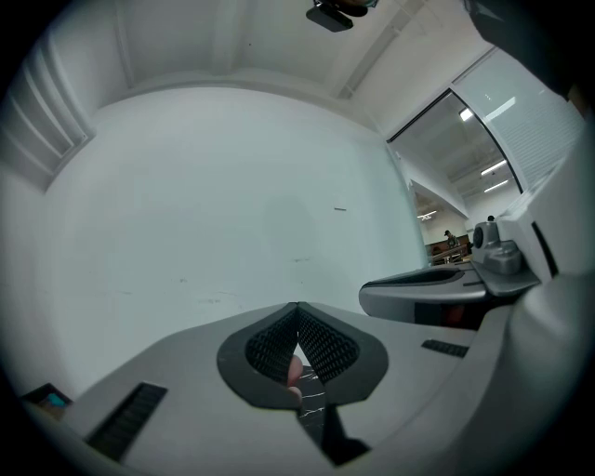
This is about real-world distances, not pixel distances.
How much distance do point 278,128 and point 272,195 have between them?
0.52 m

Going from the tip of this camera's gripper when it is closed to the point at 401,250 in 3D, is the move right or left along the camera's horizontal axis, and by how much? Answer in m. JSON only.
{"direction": "right", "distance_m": 0.781}

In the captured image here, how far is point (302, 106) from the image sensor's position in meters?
0.95

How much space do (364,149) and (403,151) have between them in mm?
1444

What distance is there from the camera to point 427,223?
15.422 ft

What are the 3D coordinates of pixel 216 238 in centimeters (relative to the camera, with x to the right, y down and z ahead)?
(-32.8, 1.0, 52.8)

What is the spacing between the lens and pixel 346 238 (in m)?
0.75

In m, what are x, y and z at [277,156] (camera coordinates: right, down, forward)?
(-0.107, -0.446, 0.723)

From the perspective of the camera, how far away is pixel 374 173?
1.02m

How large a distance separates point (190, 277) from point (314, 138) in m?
1.10

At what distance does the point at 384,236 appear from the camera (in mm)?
875

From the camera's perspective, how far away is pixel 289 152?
0.76 m

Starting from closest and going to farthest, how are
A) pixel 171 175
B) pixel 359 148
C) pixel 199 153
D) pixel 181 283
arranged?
pixel 181 283, pixel 171 175, pixel 199 153, pixel 359 148

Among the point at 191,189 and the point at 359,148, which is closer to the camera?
the point at 191,189

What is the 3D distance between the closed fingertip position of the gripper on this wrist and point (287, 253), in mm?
514

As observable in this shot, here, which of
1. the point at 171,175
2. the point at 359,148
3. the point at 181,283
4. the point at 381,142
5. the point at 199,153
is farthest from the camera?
the point at 381,142

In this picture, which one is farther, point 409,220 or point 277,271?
point 409,220

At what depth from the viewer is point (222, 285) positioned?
497 millimetres

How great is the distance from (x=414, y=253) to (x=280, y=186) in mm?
1185

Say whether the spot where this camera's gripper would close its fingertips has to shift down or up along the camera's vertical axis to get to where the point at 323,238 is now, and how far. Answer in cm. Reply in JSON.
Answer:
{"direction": "up", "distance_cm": 4.1}

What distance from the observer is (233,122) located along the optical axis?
67.8 centimetres

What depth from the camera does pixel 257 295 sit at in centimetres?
53.5

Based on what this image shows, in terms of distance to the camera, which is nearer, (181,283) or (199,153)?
(181,283)

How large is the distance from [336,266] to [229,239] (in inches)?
20.42

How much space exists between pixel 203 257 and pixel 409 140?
300.8 centimetres

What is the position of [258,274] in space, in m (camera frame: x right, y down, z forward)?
(-0.155, 0.160, 0.556)

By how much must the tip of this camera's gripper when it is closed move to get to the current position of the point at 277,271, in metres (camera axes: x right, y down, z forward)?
(-0.089, 0.096, 0.476)
